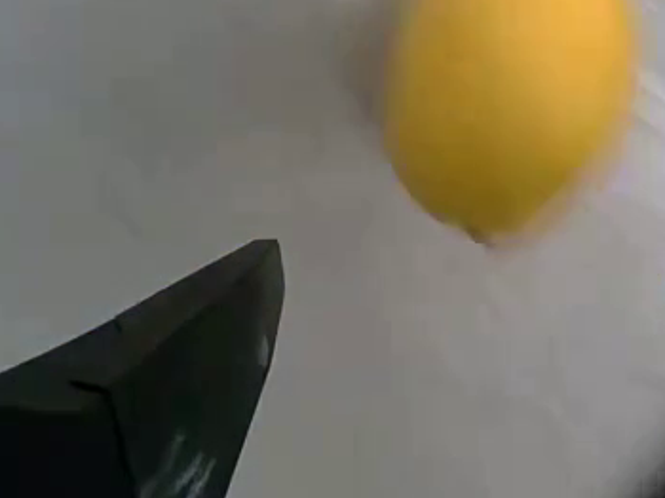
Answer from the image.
> Along the direction of approach, how far does the yellow fruit at (510, 95) lie ahead of the tips?
About 1.2 centimetres along the axis.
> I need to point straight at the yellow fruit at (510, 95). How much left/right, how much up/down?
Adjust 0.7 centimetres right and 2.8 centimetres up.
